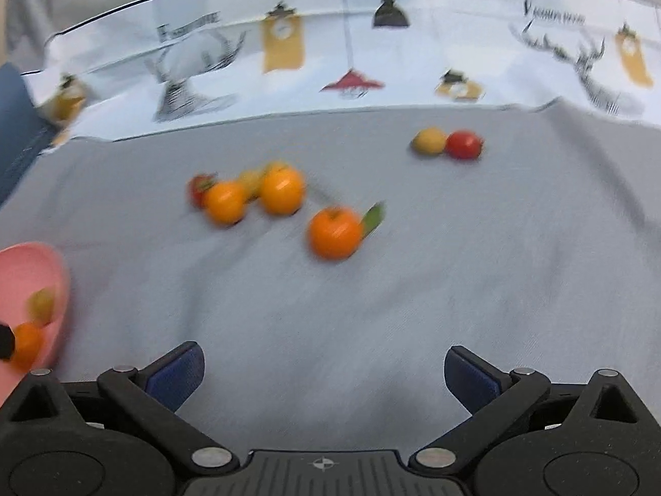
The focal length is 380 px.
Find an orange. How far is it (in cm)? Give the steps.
Location: (225, 200)
Edges: (225, 181), (225, 225)
Size in pixels = 225 − 181 = 44 px
Real size ≈ 3.7 cm
Depth = focal length × real size / size in pixels = 380 × 3.7 / 44 = 32.0 cm
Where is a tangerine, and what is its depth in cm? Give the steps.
Location: (335, 230)
Edges: (307, 233), (363, 233)
Size in pixels = 363 − 307 = 56 px
Real size ≈ 3.9 cm
Depth = focal length × real size / size in pixels = 380 × 3.9 / 56 = 26.5 cm
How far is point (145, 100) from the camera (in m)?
0.498
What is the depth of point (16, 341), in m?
0.203
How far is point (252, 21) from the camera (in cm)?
47.5
